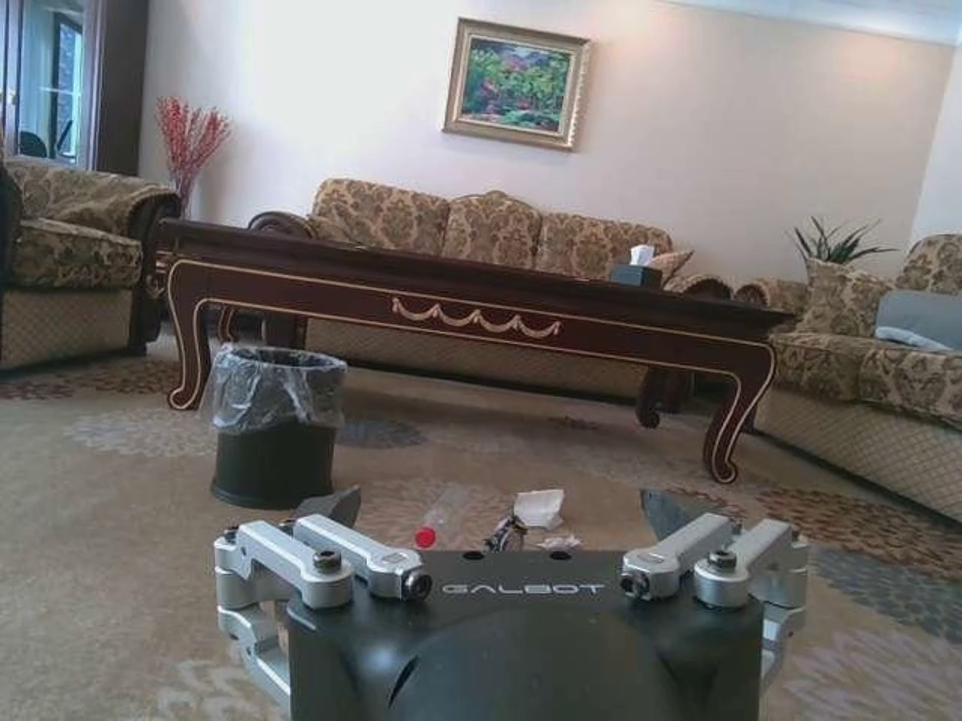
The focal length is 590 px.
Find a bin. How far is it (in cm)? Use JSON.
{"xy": [275, 397], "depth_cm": 101.1}
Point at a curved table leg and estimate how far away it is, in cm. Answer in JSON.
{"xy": [756, 371], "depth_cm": 162.2}
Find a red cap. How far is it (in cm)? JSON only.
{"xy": [426, 536], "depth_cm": 94.4}
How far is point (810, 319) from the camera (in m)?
2.332
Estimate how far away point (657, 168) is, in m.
3.566
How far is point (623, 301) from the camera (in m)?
1.578
